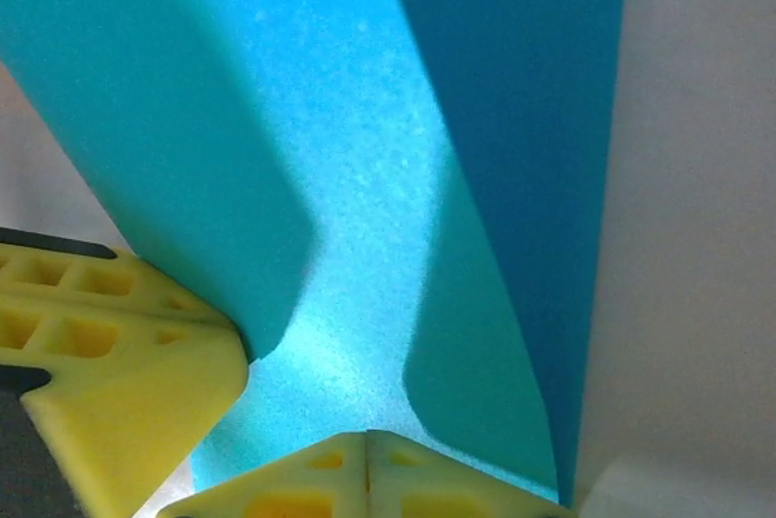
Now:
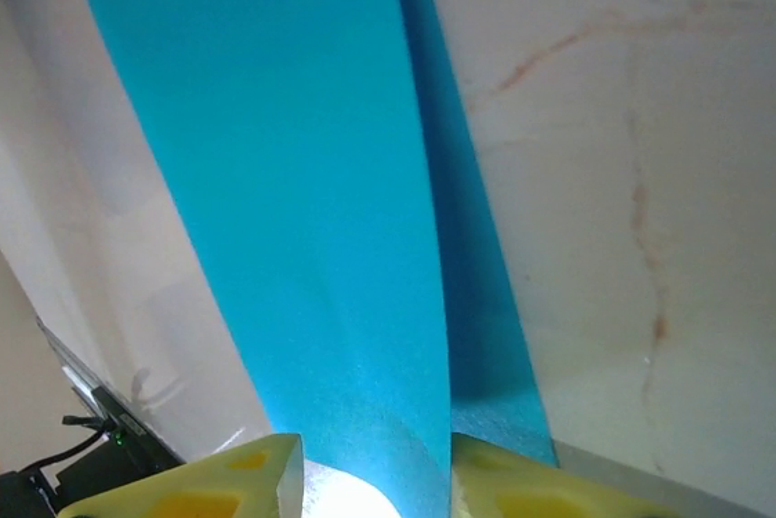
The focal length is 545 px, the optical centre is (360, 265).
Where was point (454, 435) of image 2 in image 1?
on the gripper
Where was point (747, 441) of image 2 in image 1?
out of view
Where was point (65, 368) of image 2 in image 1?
out of view
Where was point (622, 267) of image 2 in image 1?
out of view
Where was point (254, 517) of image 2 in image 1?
on the gripper
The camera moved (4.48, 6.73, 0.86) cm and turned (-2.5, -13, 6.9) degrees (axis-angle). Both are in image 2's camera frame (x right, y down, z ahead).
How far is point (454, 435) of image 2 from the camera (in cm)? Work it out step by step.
Match in image 1: it moves with the camera, so can't triangulate
Depth by eye ≈ 8.7 cm
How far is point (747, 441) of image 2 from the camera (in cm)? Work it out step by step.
Match in image 1: out of view, so can't triangulate
Depth by eye ≈ 6.2 cm
